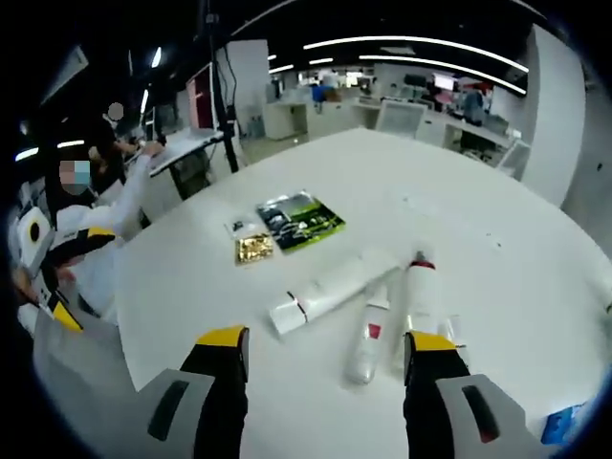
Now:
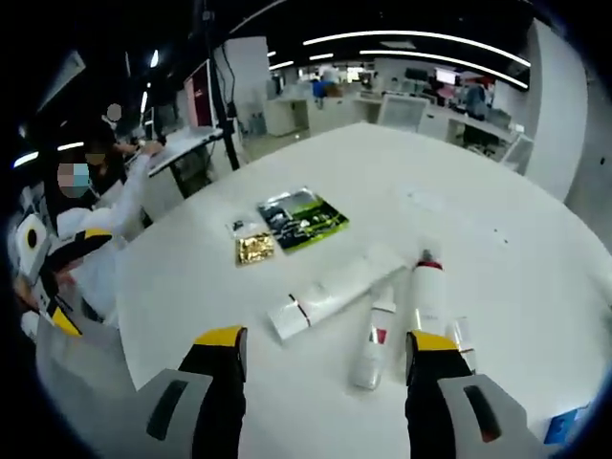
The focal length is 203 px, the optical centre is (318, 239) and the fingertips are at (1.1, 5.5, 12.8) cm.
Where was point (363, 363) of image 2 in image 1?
[358, 358]
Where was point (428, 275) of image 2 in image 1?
[421, 275]
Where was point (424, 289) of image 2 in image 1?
[417, 288]
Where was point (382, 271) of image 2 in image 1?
[376, 270]
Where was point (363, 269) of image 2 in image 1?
[359, 269]
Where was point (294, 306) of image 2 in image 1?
[293, 304]
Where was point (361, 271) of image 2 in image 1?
[357, 270]
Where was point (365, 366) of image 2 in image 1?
[360, 360]
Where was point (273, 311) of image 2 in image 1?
[272, 308]
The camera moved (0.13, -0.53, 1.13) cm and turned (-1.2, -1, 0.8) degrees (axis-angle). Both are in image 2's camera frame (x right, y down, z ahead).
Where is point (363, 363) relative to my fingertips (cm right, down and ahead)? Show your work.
In image 1: (358, 358)
Lens distortion: too large to triangulate
Depth by eye ≈ 15.9 cm
Right of the camera ≈ 4.2 cm
Down from the camera ≈ 11.6 cm
From the fingertips = (right, down, depth) − fingertips = (4.2, 11.6, 15.9) − (1.1, 5.5, 12.8) = (3.1, 6.1, 3.1) cm
If I closed now, would that point be between the fingertips? no
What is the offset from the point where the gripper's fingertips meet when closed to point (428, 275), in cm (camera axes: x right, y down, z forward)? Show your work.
In image 1: (421, 275)
Lens distortion: too large to triangulate
Depth by eye ≈ 20.3 cm
Right of the camera ≈ 12.5 cm
Down from the camera ≈ 4.2 cm
From the fingertips = (right, down, depth) − fingertips = (12.5, 4.2, 20.3) − (1.1, 5.5, 12.8) = (11.4, -1.3, 7.5) cm
If I closed now, would that point be between the fingertips? no
